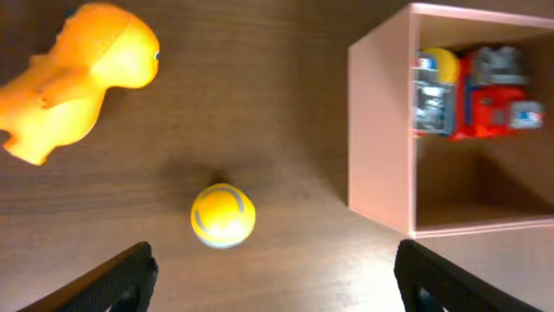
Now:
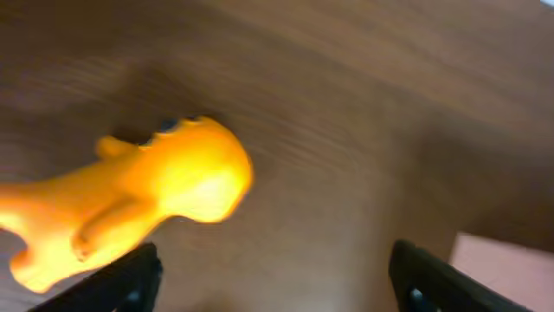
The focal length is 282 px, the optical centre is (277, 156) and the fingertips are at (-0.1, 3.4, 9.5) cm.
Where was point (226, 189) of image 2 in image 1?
[139, 51]
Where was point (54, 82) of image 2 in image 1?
out of view
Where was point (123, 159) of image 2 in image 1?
[48, 49]
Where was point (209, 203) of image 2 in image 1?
[133, 67]
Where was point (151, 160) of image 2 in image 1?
[69, 41]
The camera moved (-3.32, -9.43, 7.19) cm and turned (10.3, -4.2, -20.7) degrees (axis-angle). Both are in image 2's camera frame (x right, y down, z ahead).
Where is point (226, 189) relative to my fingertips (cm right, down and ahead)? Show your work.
Match in image 1: (139, 51)
Lens distortion: small
Without the rotation = (139, 51) rotated by (-10.3, 4.2, 20.7) degrees = (204, 73)
Disparity in y = 73 - 189 = -116 px
Pixels from centre = 73 - 156 = -83 px
Depth = (focal length * move down - pixels from centre * move ahead) / disparity = (282 * (-9.43) - (-83) * 7.19) / (-116) = (-2659.26 - (-596.77)) / (-116) = -2062.49 / (-116) = 17.8 cm
Right of the camera = (x - centre x) * depth / focal length = (226 - 277) * 17.8 / 282 = -3.2 cm
Down from the camera = (y - centre y) * depth / focal length = (189 - 156) * 17.8 / 282 = 2.1 cm
Offset = (right, down, depth) - fingertips = (-3.2, 2.1, 17.8) - (-0.1, 3.4, 9.5) = (-3.1, -1.3, 8.3) cm
Would closing now pinch that exact spot? no
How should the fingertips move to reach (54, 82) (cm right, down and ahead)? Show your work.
Match in image 1: out of view, so can't triangulate
Depth by eye ~ 21.0 cm
Right of the camera ~ -16.8 cm
Down from the camera ~ -5.6 cm
Offset = (right, down, depth) - fingertips = (-16.8, -5.6, 21.0) - (-0.1, 3.4, 9.5) = (-16.7, -9.0, 11.5) cm
Would closing now pinch that exact spot? no
